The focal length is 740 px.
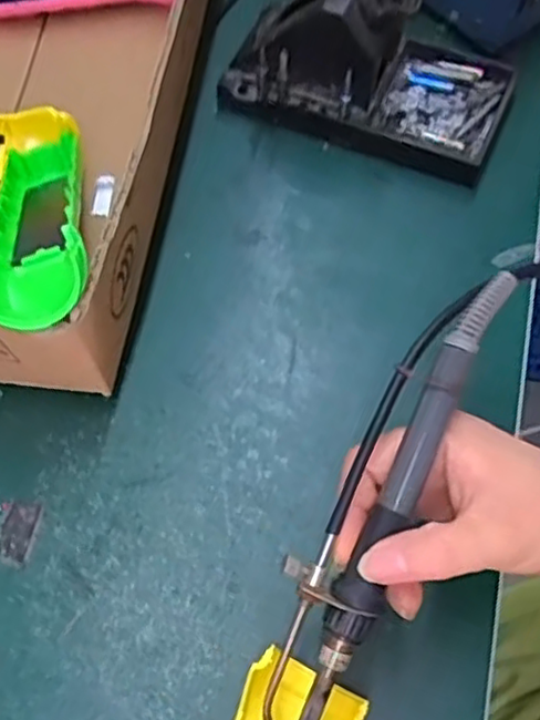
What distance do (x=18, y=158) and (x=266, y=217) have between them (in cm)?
14.2

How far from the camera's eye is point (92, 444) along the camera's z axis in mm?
376

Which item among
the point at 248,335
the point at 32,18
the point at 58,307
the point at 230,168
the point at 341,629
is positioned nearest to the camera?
the point at 341,629

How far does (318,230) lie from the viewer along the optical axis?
0.443 metres

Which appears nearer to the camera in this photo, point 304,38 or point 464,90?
point 304,38

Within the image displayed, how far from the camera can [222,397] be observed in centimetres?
38.8

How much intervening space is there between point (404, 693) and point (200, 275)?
0.246 m

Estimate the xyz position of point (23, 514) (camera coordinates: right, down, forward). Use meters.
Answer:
(-0.124, 0.078, 0.355)

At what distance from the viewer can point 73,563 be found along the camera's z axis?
0.344 m

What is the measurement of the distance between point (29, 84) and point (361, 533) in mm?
393

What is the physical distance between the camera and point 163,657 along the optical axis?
1.065 feet

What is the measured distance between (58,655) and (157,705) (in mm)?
54

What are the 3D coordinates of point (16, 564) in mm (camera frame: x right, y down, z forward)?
(-126, 101, 343)

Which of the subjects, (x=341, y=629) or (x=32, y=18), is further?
(x=32, y=18)

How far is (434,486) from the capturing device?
0.938ft

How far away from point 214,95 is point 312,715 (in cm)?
36.0

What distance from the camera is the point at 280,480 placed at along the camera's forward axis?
1.212 feet

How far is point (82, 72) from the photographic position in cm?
50.6

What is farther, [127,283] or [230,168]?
[230,168]

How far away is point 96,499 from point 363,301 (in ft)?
0.600

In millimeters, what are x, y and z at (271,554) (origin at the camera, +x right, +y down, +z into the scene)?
(1, 96, 352)

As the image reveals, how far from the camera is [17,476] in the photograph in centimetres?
36.7

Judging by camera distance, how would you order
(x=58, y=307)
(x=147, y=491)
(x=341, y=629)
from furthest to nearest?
(x=147, y=491)
(x=58, y=307)
(x=341, y=629)
